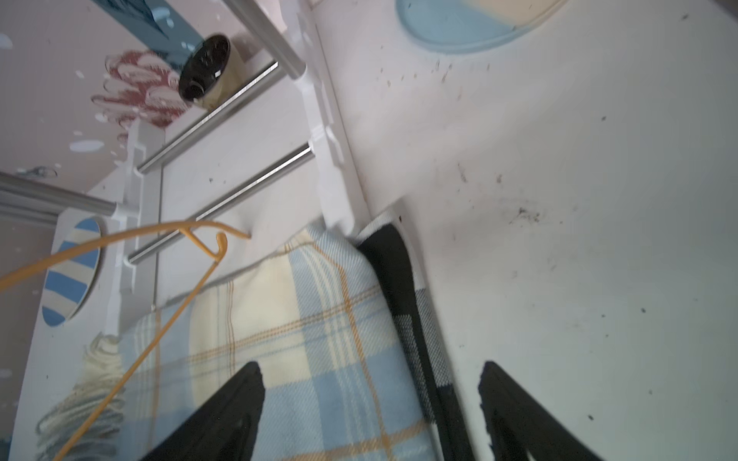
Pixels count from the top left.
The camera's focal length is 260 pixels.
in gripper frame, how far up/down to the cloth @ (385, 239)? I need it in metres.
Down: 0.028 metres.
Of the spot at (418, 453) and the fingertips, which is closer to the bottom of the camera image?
The spot at (418, 453).
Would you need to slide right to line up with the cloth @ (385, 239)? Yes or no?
Yes.
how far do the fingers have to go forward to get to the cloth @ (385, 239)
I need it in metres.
0.148 metres.
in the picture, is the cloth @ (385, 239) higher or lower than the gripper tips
Higher.
